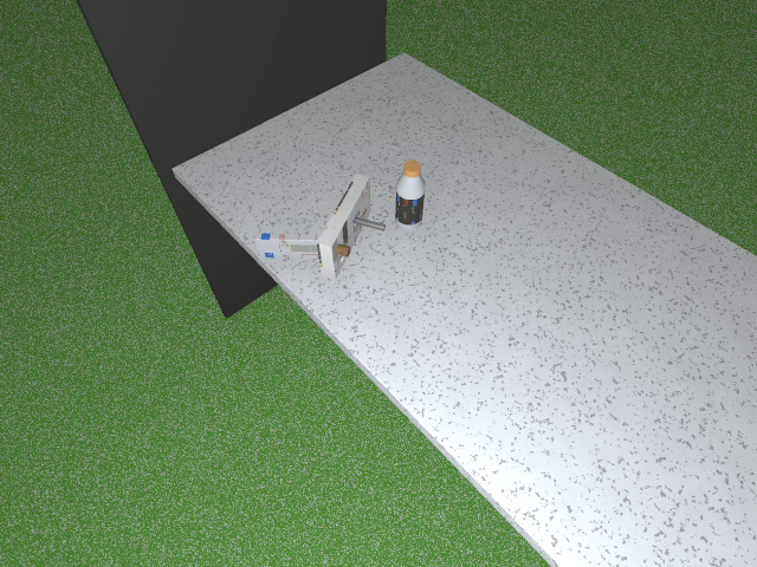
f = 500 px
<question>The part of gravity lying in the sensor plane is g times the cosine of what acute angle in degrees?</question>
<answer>54</answer>
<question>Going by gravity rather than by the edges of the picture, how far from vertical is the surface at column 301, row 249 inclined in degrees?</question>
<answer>0</answer>
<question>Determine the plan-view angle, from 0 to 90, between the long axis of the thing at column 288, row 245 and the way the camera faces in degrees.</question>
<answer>88</answer>
